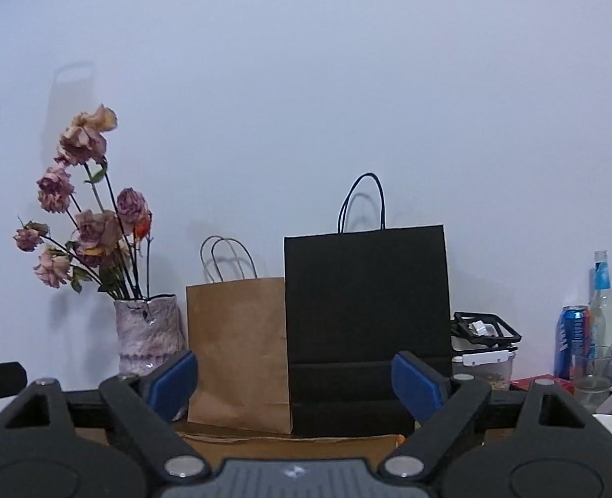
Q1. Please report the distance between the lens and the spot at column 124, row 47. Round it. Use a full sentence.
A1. The distance between the camera and the spot at column 124, row 47 comes out to 81 cm.

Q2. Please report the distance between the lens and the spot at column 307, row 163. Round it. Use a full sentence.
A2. The distance between the camera and the spot at column 307, row 163 comes out to 70 cm.

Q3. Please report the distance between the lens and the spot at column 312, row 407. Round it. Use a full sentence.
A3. The distance between the camera and the spot at column 312, row 407 comes out to 56 cm.

